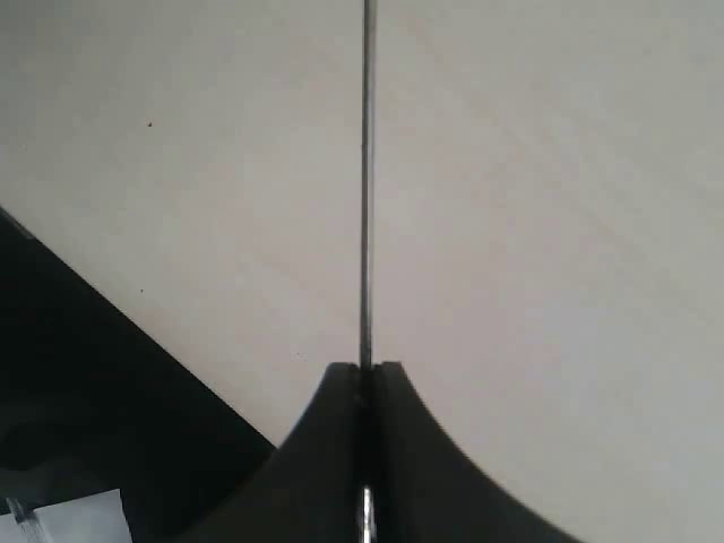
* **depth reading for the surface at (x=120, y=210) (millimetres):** 284
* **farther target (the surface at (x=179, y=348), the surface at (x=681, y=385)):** surface at (x=179, y=348)
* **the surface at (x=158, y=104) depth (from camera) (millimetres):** 273
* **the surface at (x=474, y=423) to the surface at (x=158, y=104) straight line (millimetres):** 211
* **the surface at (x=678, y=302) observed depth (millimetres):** 223
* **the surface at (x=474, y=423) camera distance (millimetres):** 248
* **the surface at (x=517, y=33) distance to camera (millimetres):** 228
